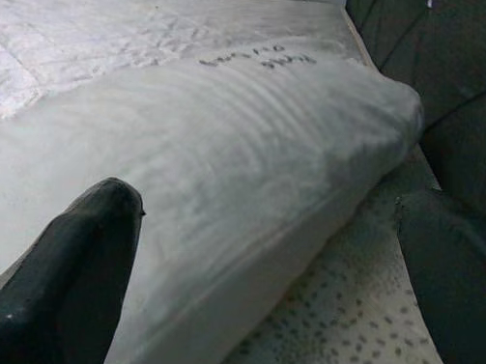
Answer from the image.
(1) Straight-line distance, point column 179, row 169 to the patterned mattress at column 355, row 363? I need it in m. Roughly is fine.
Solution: 0.22
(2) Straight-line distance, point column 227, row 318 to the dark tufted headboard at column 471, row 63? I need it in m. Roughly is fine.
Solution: 0.44
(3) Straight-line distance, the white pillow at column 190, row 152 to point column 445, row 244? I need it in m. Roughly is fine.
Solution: 0.24
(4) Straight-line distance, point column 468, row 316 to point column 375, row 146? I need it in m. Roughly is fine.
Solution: 0.36
